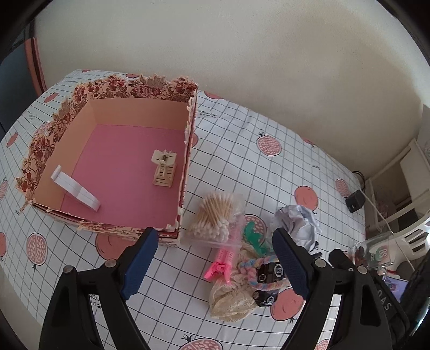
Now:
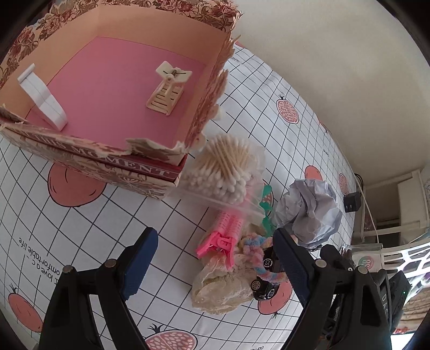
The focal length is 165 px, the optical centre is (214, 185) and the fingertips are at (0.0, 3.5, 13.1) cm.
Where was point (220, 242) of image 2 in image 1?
[218, 268]
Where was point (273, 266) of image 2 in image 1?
[266, 279]
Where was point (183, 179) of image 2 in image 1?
[188, 231]
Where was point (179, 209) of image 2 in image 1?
[192, 251]
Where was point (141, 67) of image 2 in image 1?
[138, 147]
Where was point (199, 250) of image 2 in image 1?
[205, 275]
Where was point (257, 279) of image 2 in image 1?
[256, 290]
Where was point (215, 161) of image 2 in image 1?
[207, 215]
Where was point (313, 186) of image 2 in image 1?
[287, 212]
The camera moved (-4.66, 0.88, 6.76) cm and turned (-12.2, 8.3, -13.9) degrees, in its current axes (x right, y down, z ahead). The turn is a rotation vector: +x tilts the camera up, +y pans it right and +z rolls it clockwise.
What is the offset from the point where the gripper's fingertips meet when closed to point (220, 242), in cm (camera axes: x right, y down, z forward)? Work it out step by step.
Match in image 1: (218, 268)
Lens distortion: small
Corrected for the turn = (218, 268) rotated by (12.2, -8.3, 13.9) degrees = (180, 225)
Shift in x = 180 − 220 = -40 px
Pixels from centre = 180 − 214 = -34 px
Depth = (focal length × move right − pixels from centre × move ahead) / shift = (165 × (-4.66) − (-34) × 6.76) / (-40) = (-768.9 − (-229.84)) / (-40) = -539.06 / (-40) = 13.5 cm
Right of the camera ≈ 0.5 cm
Down from the camera ≈ 4.9 cm
From the fingertips = (right, down, depth) − fingertips = (0.5, 4.9, 13.5) − (0.0, 3.5, 13.1) = (0.5, 1.4, 0.4) cm
Between the fingers? maybe
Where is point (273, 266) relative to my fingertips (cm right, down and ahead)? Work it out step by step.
Match in image 1: (266, 279)
Lens distortion: noticeable, but triangulation still works here
Corrected for the turn = (266, 279) rotated by (12.2, -8.3, 13.9) degrees = (220, 241)
Shift in x = 220 − 273 = -53 px
Pixels from centre = 220 − 214 = 6 px
Depth = (focal length × move right − pixels from centre × move ahead) / shift = (165 × (-4.66) − 6 × 6.76) / (-53) = (-768.9 − 40.56) / (-53) = -809.46 / (-53) = 15.3 cm
Right of the camera ≈ 6.3 cm
Down from the camera ≈ 8.6 cm
From the fingertips = (right, down, depth) − fingertips = (6.3, 8.6, 15.3) − (0.0, 3.5, 13.1) = (6.3, 5.1, 2.2) cm
Between the fingers? no
